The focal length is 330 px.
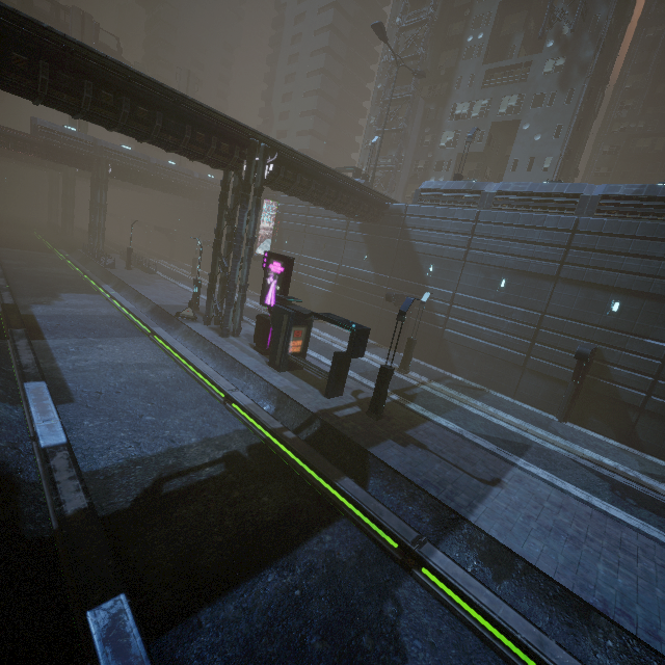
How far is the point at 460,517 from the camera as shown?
10.1 m

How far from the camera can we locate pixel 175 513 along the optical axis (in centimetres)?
926

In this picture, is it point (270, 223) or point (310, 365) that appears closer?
point (310, 365)

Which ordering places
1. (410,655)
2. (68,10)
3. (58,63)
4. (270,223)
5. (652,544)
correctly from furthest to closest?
(68,10) → (270,223) → (58,63) → (652,544) → (410,655)

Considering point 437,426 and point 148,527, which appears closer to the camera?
point 148,527

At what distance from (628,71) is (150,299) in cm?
6884

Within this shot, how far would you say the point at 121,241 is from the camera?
6800cm

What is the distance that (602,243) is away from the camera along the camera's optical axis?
19.0 meters

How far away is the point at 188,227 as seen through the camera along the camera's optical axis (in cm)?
5519

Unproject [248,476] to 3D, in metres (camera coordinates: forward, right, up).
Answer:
(11.33, -2.85, -4.90)

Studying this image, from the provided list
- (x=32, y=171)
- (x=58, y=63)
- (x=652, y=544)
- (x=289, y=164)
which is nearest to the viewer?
(x=652, y=544)

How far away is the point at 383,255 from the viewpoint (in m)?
29.3

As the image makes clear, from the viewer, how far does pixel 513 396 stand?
2269 centimetres

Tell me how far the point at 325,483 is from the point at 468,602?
5035mm

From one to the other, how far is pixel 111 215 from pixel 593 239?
8827 centimetres

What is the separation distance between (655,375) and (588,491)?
945 centimetres

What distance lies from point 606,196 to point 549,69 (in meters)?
22.9

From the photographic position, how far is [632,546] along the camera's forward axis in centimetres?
1043

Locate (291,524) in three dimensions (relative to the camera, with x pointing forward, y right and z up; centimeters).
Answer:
(977, -121, -563)

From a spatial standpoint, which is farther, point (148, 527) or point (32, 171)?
point (32, 171)

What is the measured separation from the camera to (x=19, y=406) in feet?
39.9

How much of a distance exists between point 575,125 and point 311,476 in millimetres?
41480

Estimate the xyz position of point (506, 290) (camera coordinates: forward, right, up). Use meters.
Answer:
(22.66, 11.86, 2.87)
